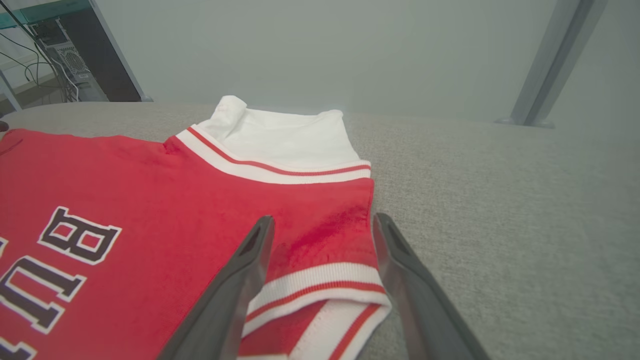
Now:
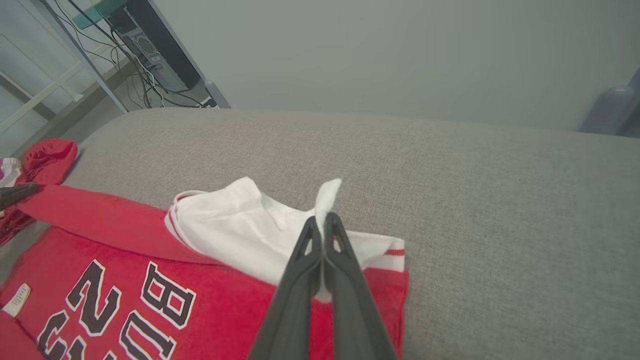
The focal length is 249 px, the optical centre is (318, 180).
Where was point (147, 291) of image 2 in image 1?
[49, 234]
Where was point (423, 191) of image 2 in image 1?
[373, 140]
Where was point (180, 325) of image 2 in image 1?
[94, 260]
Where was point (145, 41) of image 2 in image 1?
[74, 57]
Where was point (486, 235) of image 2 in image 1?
[430, 163]
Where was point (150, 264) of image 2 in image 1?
[58, 209]
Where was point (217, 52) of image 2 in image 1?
[161, 65]
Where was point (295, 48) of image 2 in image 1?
[245, 69]
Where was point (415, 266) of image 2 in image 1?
[374, 184]
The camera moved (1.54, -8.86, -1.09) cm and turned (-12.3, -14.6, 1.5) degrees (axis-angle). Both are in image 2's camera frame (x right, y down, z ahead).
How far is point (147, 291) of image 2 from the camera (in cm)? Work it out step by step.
Match in image 1: (49, 234)
Lens distortion: too large to triangulate
Depth ≈ 19.8 cm
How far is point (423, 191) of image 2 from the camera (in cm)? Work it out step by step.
Match in image 1: (373, 140)
Lens distortion: small
Without the rotation = (373, 140) rotated by (12.3, 14.6, -1.5) degrees = (450, 72)
Disparity in y = 72 - 191 = -119 px
Pixels from centre = 72 - 180 = -108 px
Depth = (focal length × move down - pixels from centre × move ahead) / disparity = (249 × (-8.86) - (-108) × (-1.09)) / (-119) = (-2206.14 - 117.72) / (-119) = -2323.86 / (-119) = 19.5 cm
